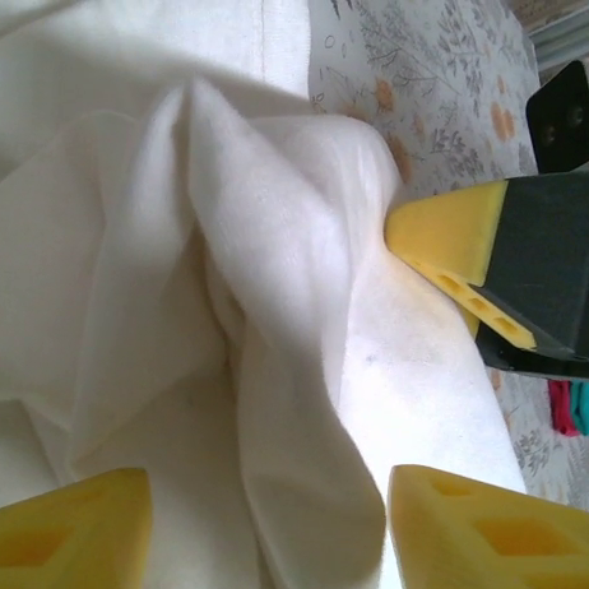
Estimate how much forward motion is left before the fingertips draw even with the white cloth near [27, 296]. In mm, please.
31 millimetres
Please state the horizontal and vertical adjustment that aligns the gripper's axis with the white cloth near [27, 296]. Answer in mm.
left 55 millimetres; up 26 millimetres
